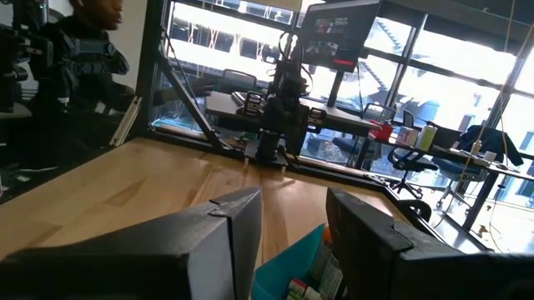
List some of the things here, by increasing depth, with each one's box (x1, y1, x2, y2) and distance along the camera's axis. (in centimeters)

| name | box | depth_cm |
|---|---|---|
| teal bin | [251, 224, 325, 300] | 30.7 |
| black monitor | [299, 0, 381, 72] | 131.0 |
| red box | [370, 120, 393, 142] | 247.3 |
| dark blue jacket | [458, 125, 524, 166] | 290.7 |
| black office chair | [432, 125, 523, 207] | 290.7 |
| black office chair | [388, 110, 438, 200] | 291.2 |
| black office chair | [332, 103, 396, 167] | 346.3 |

